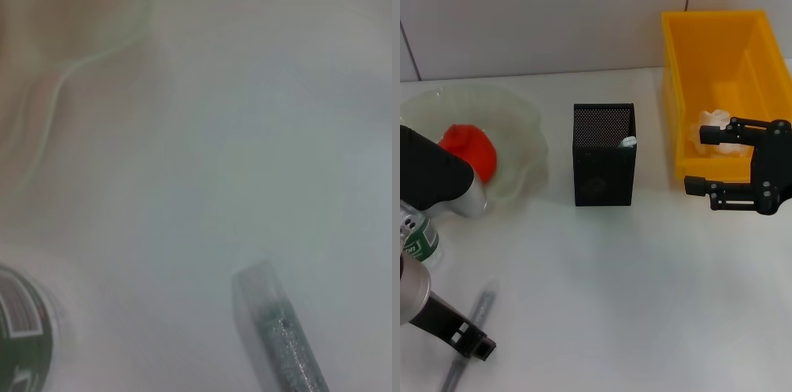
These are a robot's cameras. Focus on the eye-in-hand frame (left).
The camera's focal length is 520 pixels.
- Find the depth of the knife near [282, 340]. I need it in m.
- 0.195 metres
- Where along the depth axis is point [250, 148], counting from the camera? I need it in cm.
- 21.6 centimetres
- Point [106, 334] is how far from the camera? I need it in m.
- 0.197 metres
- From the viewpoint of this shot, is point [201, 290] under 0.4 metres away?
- yes
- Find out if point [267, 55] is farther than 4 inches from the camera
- yes
